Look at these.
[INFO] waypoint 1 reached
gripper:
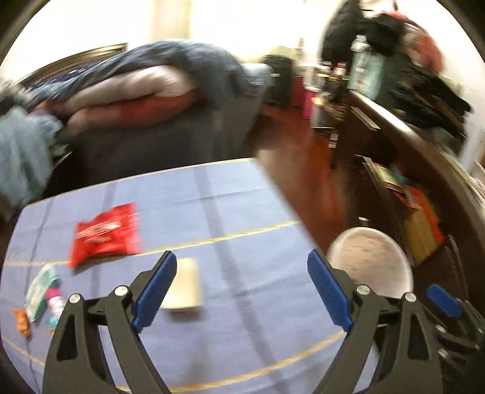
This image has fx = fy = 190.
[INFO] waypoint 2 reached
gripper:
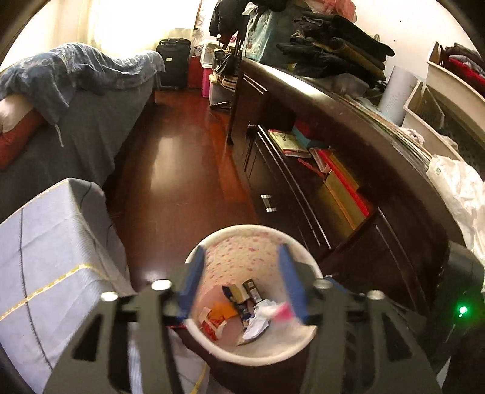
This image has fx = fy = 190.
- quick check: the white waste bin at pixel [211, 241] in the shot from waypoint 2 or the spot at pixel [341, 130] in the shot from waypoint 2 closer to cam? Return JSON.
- {"value": "white waste bin at pixel [211, 241] in the shot from waypoint 2"}
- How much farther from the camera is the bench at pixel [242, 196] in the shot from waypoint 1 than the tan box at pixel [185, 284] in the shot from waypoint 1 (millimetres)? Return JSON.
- {"value_mm": 120}
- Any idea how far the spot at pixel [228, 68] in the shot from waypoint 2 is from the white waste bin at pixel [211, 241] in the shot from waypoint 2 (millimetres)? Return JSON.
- {"value_mm": 1425}
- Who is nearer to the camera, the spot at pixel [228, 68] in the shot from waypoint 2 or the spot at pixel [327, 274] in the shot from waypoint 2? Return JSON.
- {"value": "spot at pixel [327, 274] in the shot from waypoint 2"}
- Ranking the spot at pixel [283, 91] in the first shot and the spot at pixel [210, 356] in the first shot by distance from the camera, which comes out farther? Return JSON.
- {"value": "spot at pixel [283, 91] in the first shot"}
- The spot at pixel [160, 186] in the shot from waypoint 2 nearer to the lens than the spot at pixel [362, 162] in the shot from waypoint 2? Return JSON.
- {"value": false}
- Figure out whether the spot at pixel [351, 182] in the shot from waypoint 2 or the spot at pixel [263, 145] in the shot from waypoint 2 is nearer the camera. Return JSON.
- {"value": "spot at pixel [351, 182] in the shot from waypoint 2"}
